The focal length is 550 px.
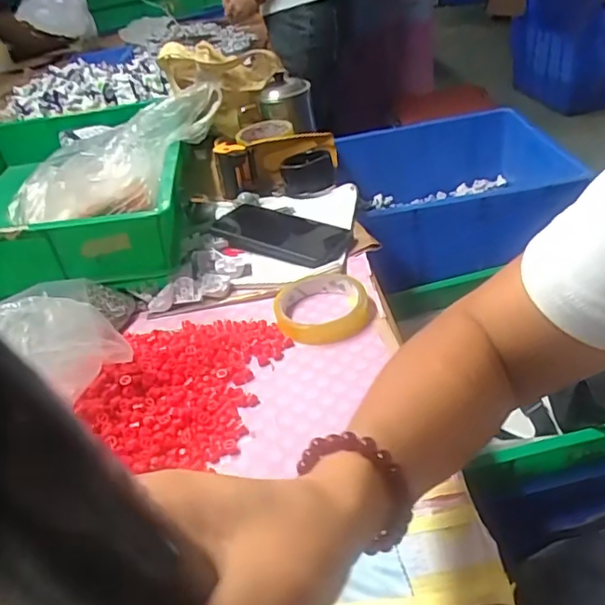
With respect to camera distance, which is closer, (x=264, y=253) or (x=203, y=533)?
(x=203, y=533)

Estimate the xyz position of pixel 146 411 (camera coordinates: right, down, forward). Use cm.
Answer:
(-12.8, 8.9, 45.3)

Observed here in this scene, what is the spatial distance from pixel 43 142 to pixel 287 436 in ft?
3.332

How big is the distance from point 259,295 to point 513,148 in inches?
46.07

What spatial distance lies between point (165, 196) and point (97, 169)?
9.62 inches

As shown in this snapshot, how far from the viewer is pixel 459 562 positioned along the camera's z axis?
13.05 inches

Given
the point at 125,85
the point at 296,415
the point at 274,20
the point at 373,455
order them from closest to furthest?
1. the point at 373,455
2. the point at 296,415
3. the point at 125,85
4. the point at 274,20

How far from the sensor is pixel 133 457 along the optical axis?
41.9 cm

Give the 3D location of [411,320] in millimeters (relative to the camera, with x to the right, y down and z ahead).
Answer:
(198, 33, 1002)

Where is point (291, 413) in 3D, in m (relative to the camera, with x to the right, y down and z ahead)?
(-0.009, 0.091, 0.451)

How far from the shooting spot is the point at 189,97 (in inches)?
31.19

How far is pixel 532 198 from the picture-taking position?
3.485ft

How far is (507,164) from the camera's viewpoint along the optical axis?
4.950 feet

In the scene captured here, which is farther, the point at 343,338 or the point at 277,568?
the point at 343,338

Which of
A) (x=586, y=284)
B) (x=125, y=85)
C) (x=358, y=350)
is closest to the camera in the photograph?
(x=586, y=284)

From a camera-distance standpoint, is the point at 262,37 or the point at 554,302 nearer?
the point at 554,302

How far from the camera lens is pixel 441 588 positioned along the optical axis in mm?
319

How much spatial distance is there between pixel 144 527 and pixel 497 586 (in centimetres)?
25.5

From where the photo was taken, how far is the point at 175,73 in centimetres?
111.4

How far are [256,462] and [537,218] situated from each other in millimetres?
880

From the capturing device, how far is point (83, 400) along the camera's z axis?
1.506 ft

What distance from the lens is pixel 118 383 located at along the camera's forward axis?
472 millimetres

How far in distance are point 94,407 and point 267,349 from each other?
0.156 metres
